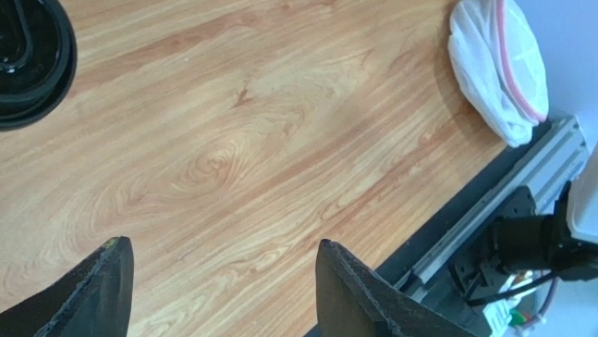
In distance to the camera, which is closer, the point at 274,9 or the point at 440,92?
the point at 274,9

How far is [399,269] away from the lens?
2.039ft

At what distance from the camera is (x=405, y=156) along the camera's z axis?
0.653 m

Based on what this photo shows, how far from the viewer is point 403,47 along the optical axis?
0.681 meters

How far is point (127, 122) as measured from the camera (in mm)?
433

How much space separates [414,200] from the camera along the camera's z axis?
0.653 meters

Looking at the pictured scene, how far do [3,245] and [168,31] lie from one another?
0.211 m

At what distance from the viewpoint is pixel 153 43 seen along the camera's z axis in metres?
0.460

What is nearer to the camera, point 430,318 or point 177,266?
point 430,318

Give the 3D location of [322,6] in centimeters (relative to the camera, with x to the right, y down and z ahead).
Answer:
(2.1, -15.9, 60.2)

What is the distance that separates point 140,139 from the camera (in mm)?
439

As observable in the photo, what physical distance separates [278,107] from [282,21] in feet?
0.275

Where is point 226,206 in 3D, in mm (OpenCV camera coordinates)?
(-60, 31, 483)

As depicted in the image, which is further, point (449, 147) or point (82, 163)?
point (449, 147)

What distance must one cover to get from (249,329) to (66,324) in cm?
40.7

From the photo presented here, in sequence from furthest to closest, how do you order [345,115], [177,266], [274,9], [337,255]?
1. [345,115]
2. [274,9]
3. [177,266]
4. [337,255]

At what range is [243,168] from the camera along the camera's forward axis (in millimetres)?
500

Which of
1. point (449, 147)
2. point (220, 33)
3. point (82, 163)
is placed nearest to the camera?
point (82, 163)

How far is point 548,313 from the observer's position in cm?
79.4

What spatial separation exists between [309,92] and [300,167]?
74 millimetres

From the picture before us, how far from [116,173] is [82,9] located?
0.122 metres

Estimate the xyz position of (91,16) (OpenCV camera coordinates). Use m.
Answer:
(-0.152, -0.112, 0.427)

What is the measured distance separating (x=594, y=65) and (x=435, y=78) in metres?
0.317
